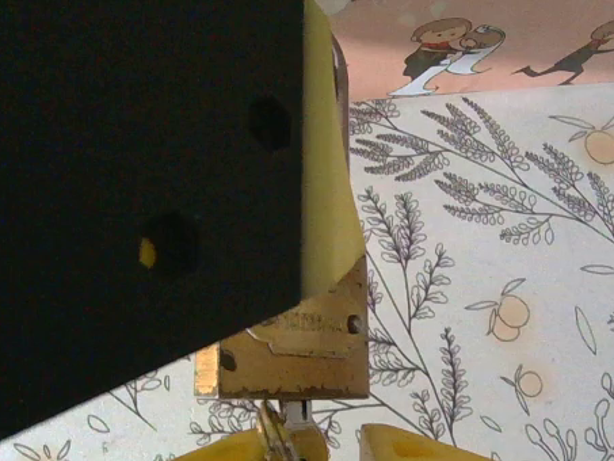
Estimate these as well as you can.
The point at (x=602, y=372) is less than 10 centimeters from camera, true? (Y/N)
Answer: N
How far from the camera would you say the point at (x=544, y=190) is? (Unit: centimetres)
Answer: 15.8 centimeters from the camera.
At what distance from the camera does the point at (x=298, y=101) appear? (Unit: centimetres)
Answer: The depth is 5.5 centimeters.
Between the point at (x=603, y=49) and the point at (x=544, y=190), how far is it? (Unit: centimetres)
Answer: 4.2 centimeters
What's the range from the camera to the point at (x=323, y=195)? (Unit: centimetres)
Answer: Its depth is about 5.5 centimeters.
How far is the point at (x=446, y=30) from where the picture was taken? (Unit: centimetres)
Answer: The point at (x=446, y=30) sits about 13.3 centimeters away.
Where along the depth axis is the point at (x=584, y=248), counting from the camera? (Unit: centimetres)
Answer: Its depth is about 15.5 centimeters.
what depth is the point at (x=603, y=49) at
(Unit: centimetres)
Answer: Roughly 15.0 centimeters.
